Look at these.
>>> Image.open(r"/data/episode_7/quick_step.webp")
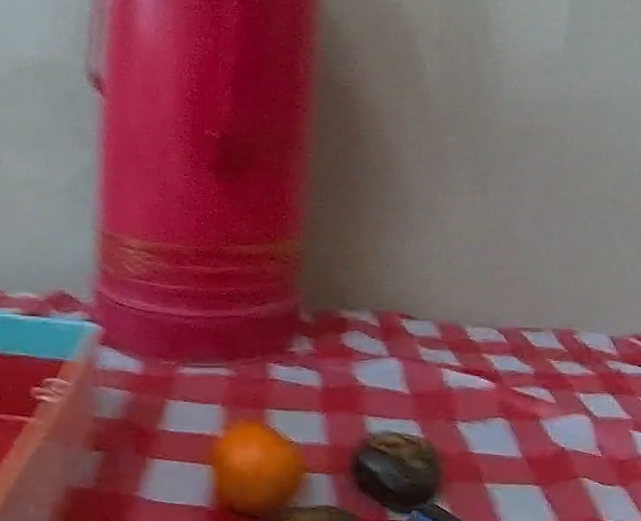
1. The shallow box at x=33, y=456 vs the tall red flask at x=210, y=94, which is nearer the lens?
the shallow box
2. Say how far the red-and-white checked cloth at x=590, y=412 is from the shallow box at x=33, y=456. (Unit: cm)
36.1cm
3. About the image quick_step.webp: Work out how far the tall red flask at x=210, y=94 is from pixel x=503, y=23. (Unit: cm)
30.5cm
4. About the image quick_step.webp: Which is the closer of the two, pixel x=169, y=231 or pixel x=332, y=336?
pixel x=169, y=231
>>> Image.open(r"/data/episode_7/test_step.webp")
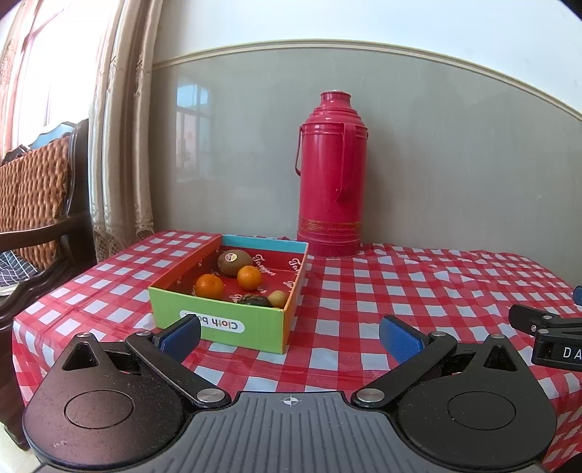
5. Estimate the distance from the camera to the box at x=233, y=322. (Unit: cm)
28.0cm
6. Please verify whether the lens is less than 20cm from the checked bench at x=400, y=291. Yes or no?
no
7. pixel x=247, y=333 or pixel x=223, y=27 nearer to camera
pixel x=247, y=333
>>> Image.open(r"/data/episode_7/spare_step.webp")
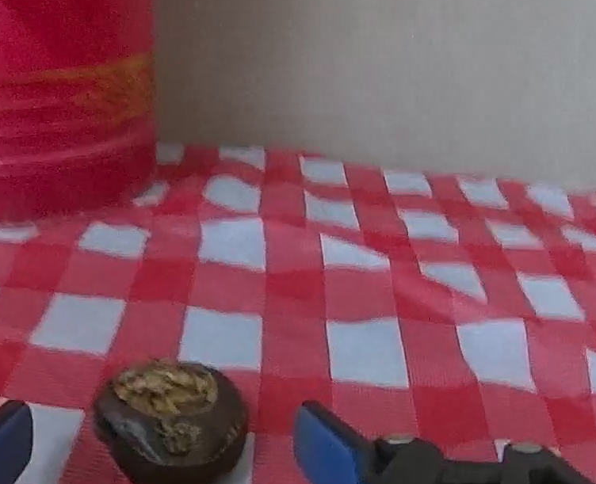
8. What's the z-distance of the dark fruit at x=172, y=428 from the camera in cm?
15.1cm
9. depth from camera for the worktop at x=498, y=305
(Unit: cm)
27.2cm
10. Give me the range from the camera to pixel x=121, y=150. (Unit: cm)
29.9cm
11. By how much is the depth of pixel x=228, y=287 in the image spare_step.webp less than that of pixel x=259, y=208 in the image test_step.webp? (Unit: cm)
49.7cm
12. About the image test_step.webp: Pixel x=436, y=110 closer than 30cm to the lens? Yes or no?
no
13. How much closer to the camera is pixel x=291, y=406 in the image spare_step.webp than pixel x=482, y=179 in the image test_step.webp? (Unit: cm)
41.9cm
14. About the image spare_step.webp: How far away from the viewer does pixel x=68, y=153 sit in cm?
27.4cm
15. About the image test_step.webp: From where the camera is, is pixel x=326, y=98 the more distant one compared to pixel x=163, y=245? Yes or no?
no
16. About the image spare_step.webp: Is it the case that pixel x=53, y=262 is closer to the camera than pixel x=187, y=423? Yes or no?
no
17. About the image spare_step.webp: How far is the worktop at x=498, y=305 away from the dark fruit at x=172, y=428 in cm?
17.9cm
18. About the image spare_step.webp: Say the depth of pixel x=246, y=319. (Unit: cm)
23.6cm
